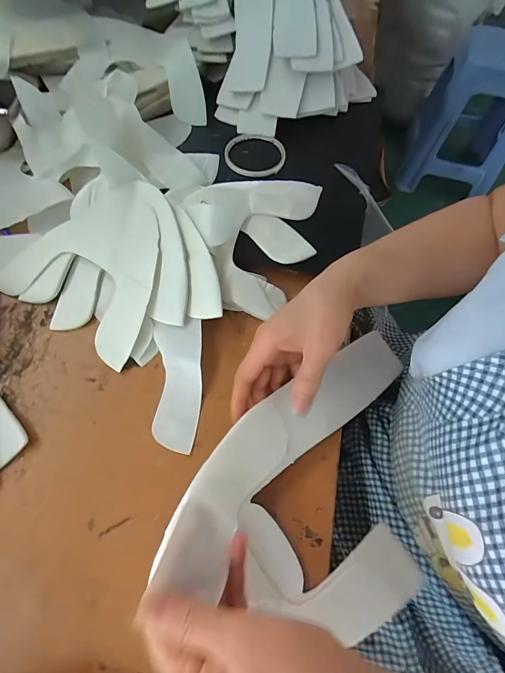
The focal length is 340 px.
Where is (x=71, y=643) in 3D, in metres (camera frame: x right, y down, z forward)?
(-0.133, 0.226, 0.255)

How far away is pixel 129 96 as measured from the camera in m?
0.446

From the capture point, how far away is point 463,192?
138.5 cm

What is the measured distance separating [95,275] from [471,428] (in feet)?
1.223

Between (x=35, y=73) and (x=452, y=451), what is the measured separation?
28.15 inches

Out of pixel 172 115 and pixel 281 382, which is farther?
pixel 172 115

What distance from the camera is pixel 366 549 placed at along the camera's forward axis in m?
0.296

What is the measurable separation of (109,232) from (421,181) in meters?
1.398

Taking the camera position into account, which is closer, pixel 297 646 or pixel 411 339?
pixel 297 646

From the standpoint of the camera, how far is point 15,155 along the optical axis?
46.6 cm

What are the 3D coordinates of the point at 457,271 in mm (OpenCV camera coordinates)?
(203, -65, 342)

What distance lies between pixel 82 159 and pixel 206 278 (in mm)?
257

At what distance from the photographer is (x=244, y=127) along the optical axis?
52.8cm

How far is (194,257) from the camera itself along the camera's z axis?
0.375 metres

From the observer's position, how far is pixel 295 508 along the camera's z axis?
0.304 meters

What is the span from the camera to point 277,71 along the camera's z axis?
47.1 cm

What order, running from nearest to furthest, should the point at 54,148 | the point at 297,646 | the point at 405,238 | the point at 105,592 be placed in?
the point at 297,646 < the point at 105,592 < the point at 405,238 < the point at 54,148

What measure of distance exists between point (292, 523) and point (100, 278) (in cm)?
31.3

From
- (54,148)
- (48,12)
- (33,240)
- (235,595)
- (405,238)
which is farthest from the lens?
(48,12)

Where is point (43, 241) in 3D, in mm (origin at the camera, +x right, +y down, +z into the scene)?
(-244, -111, 403)

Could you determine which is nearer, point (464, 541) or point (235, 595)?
point (464, 541)

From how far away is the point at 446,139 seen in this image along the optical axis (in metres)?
1.233

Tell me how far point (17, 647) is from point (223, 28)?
73.1 centimetres
